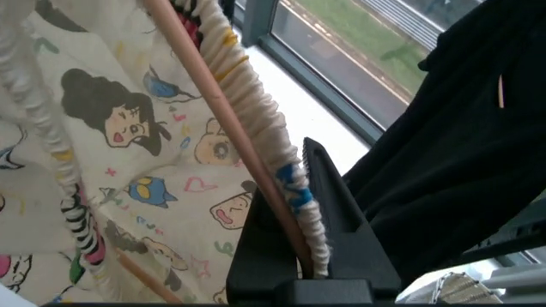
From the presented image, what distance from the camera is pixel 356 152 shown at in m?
1.392

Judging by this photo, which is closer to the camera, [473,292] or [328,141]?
[473,292]

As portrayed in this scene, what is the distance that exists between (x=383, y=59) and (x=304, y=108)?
17.77 inches

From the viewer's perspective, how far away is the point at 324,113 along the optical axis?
58.53 inches

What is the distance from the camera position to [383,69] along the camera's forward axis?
1.217m

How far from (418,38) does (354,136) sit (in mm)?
547

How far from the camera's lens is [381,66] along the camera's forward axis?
121.9cm

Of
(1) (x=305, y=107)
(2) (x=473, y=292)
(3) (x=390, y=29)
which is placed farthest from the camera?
(1) (x=305, y=107)

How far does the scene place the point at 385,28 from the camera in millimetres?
1109

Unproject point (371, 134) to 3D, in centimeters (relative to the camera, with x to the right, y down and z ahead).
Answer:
(49.7, -9.8, 139.9)

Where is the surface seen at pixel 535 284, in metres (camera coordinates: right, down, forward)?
(0.964, 0.481, 1.006)

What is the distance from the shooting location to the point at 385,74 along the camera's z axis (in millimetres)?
1223

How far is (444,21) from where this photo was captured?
0.949m

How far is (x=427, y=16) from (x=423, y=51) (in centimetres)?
12.5

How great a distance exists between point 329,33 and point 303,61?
0.811 feet

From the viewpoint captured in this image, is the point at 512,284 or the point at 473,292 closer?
the point at 473,292

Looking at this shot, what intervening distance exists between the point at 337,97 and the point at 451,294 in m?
1.009

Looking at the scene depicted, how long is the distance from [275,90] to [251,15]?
0.420 metres

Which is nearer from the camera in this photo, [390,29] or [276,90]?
[390,29]

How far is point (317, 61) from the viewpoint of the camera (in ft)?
4.823

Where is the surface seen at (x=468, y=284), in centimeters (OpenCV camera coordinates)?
(50.1, 33.6, 70.1)

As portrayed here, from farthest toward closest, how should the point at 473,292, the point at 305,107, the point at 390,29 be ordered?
the point at 305,107 > the point at 390,29 > the point at 473,292

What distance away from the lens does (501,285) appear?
1141 millimetres
